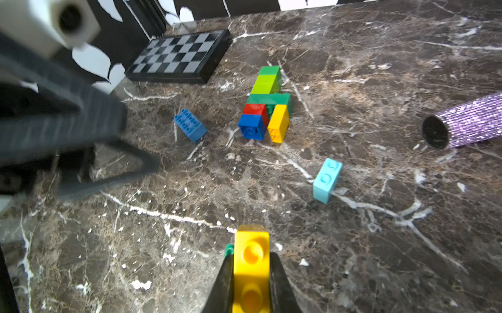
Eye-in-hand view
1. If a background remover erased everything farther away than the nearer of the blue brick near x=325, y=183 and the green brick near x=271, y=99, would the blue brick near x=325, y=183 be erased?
no
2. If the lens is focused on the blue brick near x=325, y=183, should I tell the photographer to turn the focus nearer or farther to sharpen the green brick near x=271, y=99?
farther
